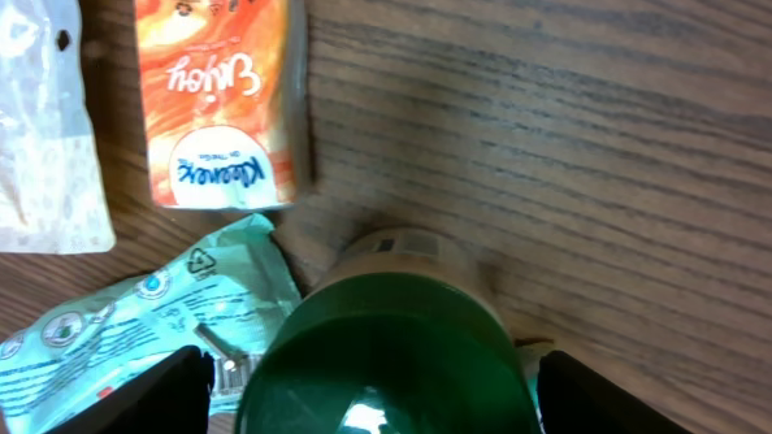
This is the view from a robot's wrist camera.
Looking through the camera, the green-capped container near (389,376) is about 8 cm away.
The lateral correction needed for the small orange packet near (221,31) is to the left.
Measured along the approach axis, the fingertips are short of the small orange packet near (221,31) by 7 cm.
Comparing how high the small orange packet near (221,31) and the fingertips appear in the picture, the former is higher.
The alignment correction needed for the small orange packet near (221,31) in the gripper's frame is 5 cm to the left and 7 cm up.
